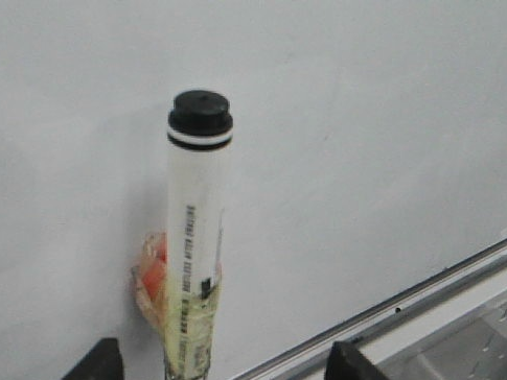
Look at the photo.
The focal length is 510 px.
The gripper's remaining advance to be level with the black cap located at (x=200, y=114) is 19 mm.
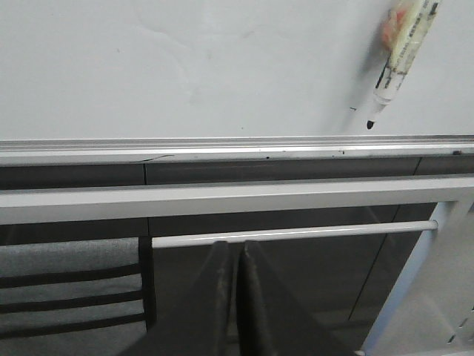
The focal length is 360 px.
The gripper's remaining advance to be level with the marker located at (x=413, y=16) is 143 mm.
